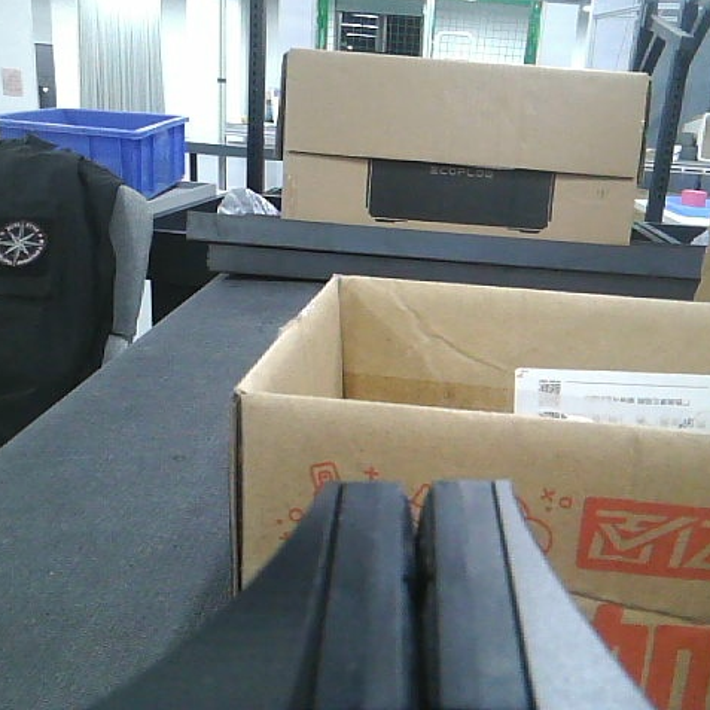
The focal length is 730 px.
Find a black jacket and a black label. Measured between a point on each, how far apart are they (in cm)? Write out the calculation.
Black jacket: at (26, 293), depth ≈ 108.5 cm
Black label: at (460, 195), depth ≈ 98.8 cm
Difference in the image plane ≈ 64.2 cm
Depth difference = 108.5 - 98.8 = 9.7 cm
Distance = sqrt(difference in the image plane^2 + depth difference^2) = sqrt(64.2^2 + 9.7^2) = 64.9 cm
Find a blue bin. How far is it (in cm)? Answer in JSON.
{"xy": [94, 145], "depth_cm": 156.4}
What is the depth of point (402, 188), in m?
0.988
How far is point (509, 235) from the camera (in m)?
0.997
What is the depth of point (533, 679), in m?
0.065
